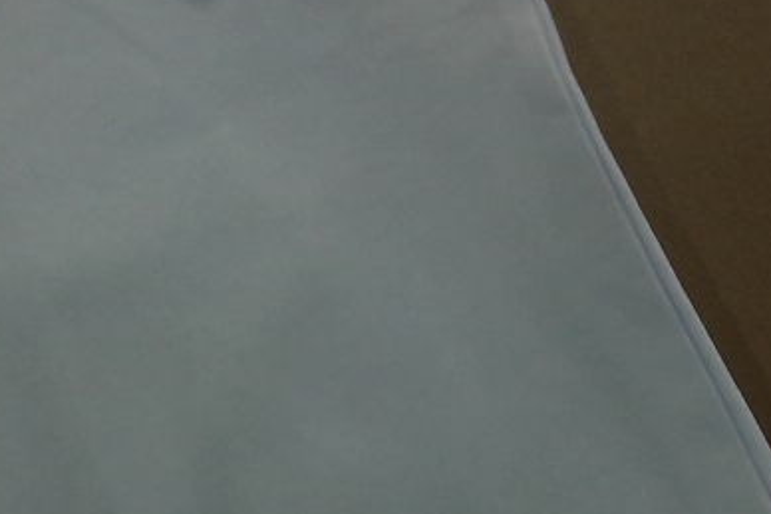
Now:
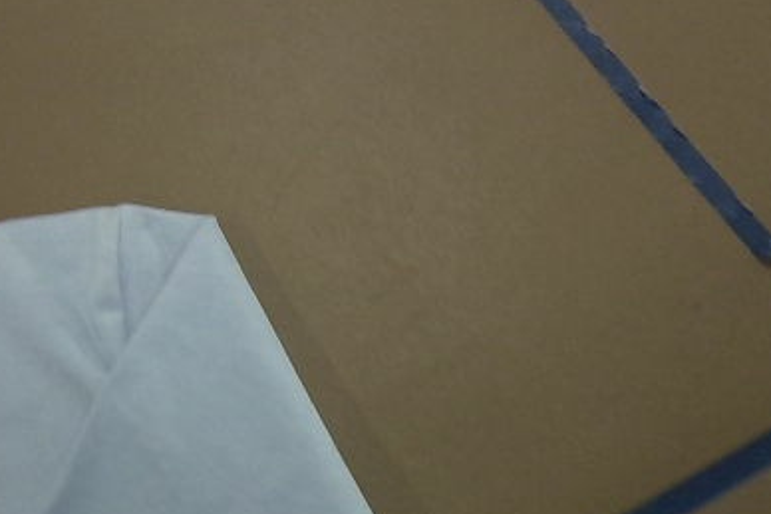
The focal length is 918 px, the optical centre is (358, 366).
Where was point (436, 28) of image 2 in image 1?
out of view
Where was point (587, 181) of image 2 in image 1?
out of view
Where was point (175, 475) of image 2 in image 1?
out of view
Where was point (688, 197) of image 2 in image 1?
out of view
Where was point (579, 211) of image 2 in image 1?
out of view
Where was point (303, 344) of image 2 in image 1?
out of view
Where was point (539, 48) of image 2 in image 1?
out of view
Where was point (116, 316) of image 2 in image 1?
out of view
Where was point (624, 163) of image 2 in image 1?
out of view
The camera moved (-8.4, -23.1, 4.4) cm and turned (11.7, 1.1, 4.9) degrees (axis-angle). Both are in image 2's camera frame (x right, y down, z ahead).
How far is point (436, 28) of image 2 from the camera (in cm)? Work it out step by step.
Same point in image 1: out of view, so can't triangulate
Depth ≈ 36.5 cm
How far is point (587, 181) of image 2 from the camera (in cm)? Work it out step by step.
Same point in image 1: out of view, so can't triangulate
Depth ≈ 32.7 cm
